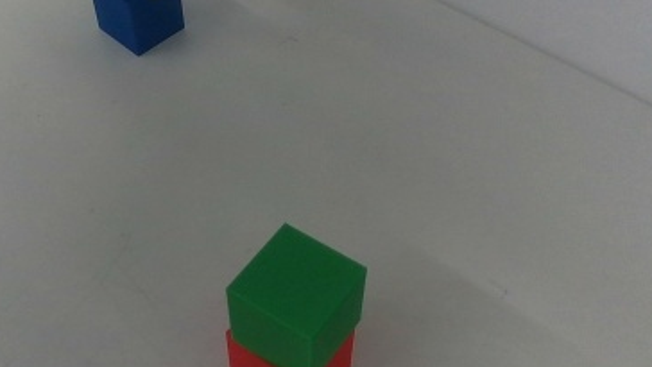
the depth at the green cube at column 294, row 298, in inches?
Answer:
The z-distance from the camera to the green cube at column 294, row 298 is 15.0 inches.
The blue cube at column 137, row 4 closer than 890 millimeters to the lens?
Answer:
Yes.
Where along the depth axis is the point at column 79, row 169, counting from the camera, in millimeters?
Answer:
The point at column 79, row 169 appears at a camera distance of 566 millimeters.
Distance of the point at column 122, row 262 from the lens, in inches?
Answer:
Measured from the camera, the point at column 122, row 262 is 20.4 inches away.
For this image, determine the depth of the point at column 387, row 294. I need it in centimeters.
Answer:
From the viewpoint of this photo, the point at column 387, row 294 is 51.1 centimeters away.
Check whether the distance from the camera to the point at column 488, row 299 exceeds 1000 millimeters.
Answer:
No.
